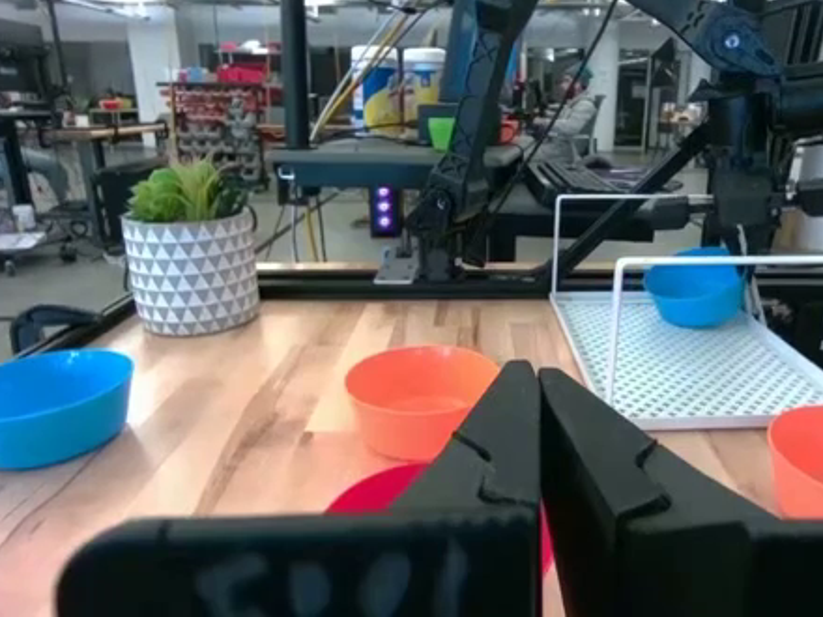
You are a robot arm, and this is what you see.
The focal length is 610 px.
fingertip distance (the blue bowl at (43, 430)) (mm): 440
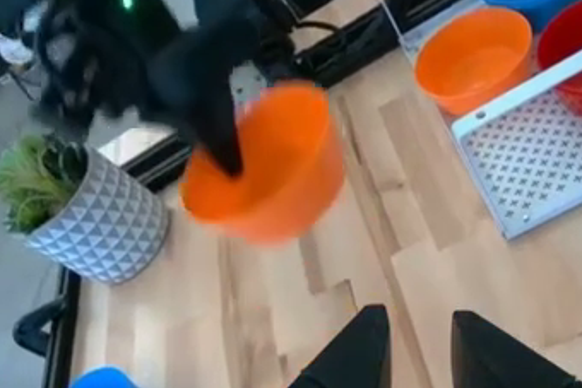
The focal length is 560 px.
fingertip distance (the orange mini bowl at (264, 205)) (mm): 290
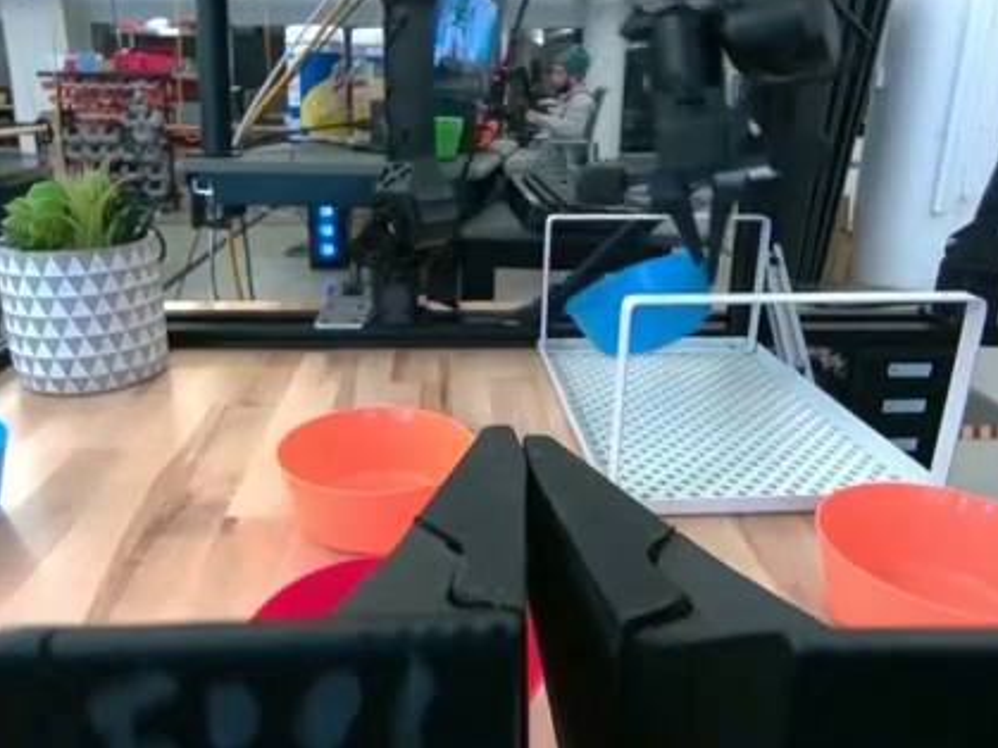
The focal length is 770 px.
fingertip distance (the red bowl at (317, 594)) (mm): 255
